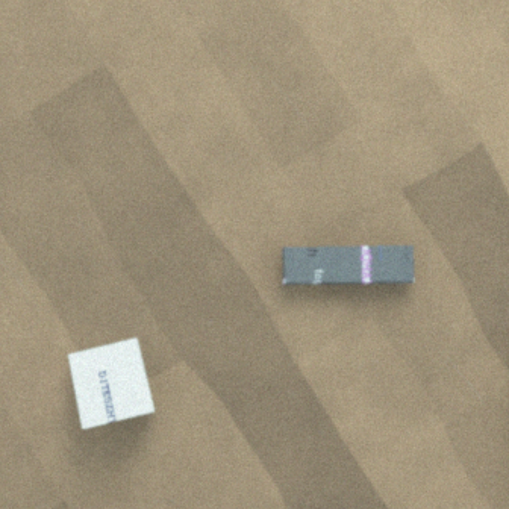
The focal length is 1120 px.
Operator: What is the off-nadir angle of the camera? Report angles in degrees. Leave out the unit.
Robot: 8
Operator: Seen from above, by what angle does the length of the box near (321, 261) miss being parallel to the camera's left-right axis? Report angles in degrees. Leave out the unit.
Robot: 1
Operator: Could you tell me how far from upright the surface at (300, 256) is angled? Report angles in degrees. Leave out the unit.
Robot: 90
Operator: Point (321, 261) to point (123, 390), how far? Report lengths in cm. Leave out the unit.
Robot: 13.9
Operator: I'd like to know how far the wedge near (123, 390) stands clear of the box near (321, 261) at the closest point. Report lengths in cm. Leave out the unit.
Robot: 9.2
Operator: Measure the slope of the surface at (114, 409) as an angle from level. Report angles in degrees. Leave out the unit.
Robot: 32
